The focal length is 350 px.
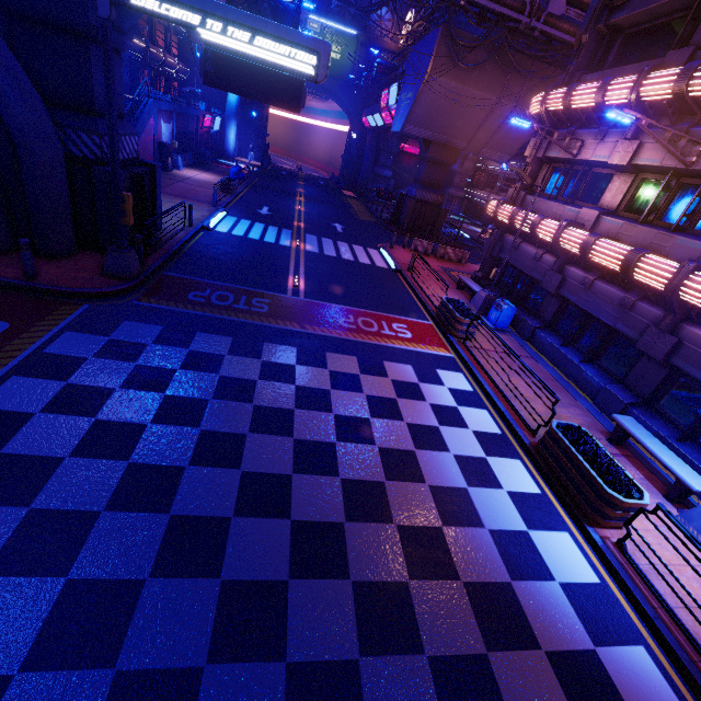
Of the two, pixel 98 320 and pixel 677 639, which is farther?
pixel 98 320

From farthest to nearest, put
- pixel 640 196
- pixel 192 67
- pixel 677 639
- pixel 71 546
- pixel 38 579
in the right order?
pixel 192 67 > pixel 640 196 > pixel 677 639 > pixel 71 546 > pixel 38 579

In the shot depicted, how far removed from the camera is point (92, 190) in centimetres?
1131

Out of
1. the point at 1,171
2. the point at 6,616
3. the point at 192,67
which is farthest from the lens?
the point at 192,67

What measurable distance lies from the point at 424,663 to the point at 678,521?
15.9 ft

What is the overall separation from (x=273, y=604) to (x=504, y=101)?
32603 millimetres

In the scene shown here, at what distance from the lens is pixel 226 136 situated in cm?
4584

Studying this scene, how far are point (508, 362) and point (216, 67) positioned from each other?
1252cm

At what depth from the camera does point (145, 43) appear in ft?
109

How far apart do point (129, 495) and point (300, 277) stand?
1153 centimetres

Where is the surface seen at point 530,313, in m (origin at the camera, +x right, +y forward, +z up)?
(8.26, 16.06, 1.68)

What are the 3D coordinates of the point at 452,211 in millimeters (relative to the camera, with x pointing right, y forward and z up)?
(17011, 58219, 23015)

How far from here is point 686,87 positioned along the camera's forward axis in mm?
9617

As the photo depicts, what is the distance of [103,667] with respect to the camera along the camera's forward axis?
12.3 ft

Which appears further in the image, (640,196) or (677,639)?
(640,196)

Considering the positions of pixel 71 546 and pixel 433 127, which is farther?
pixel 433 127

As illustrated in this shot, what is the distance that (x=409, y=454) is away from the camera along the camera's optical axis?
772 cm

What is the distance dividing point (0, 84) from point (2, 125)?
1012 millimetres

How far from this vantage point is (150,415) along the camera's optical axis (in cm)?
683

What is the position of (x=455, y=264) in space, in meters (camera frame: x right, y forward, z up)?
(7.52, 25.19, 6.18)

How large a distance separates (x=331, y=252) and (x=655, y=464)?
1681 centimetres

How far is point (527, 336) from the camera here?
15086 mm

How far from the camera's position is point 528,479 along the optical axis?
8.00 m
